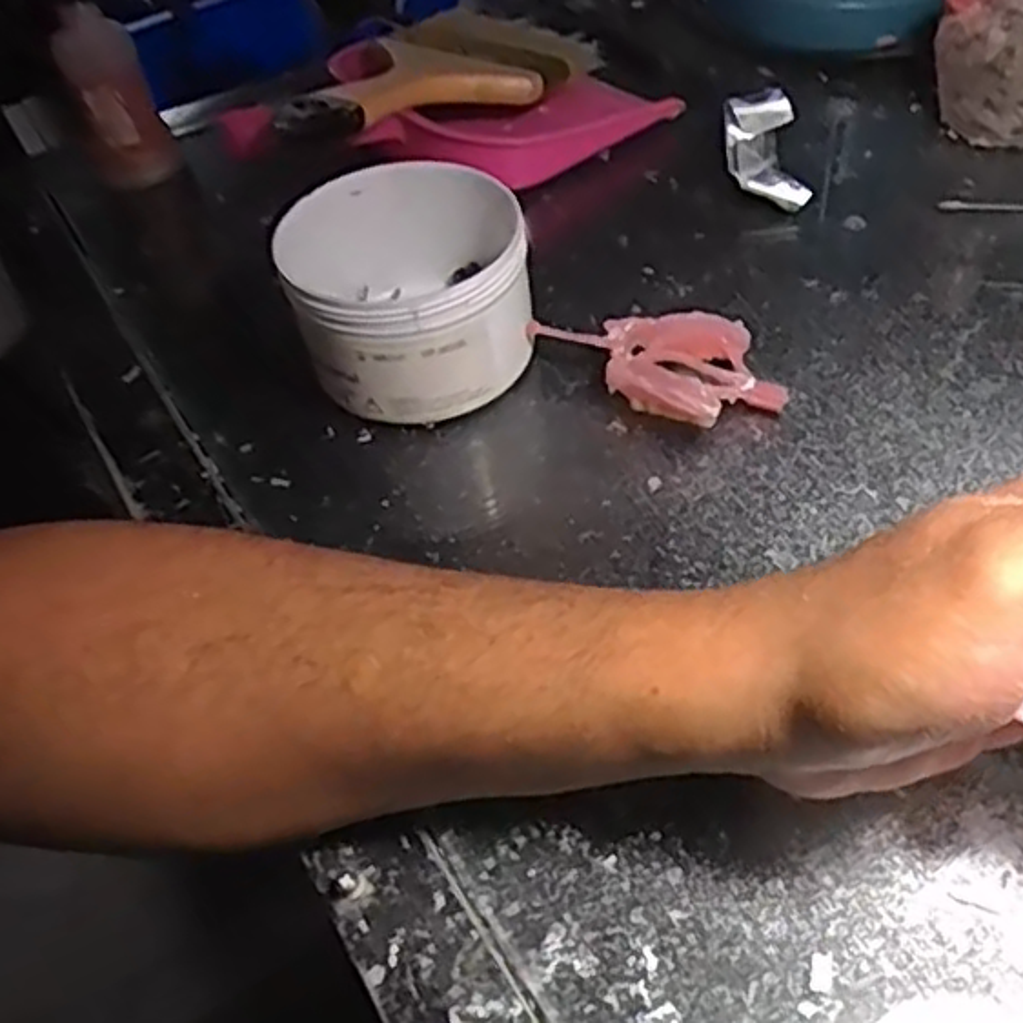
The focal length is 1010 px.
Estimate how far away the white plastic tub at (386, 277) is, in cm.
40.3
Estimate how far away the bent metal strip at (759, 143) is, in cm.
49.3
